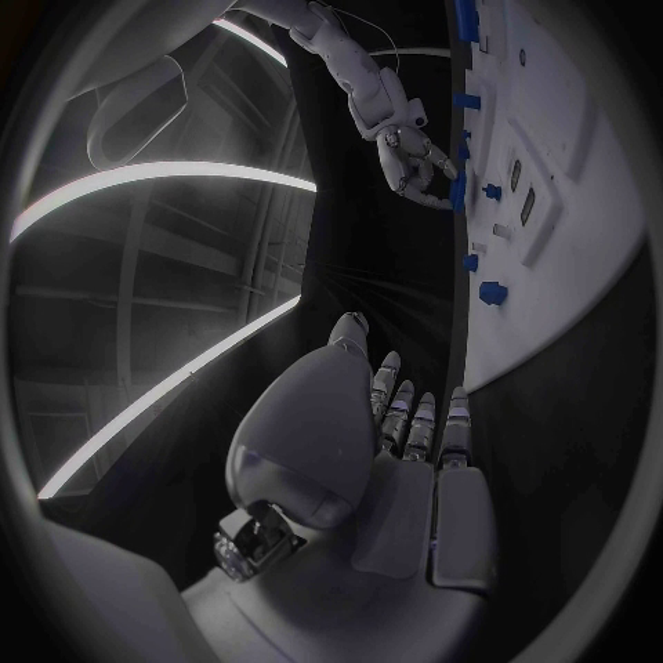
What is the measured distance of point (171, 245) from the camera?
4.514ft

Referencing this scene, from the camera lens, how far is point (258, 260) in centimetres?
227.3

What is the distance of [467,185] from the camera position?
0.24m

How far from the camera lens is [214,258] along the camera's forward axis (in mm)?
1867
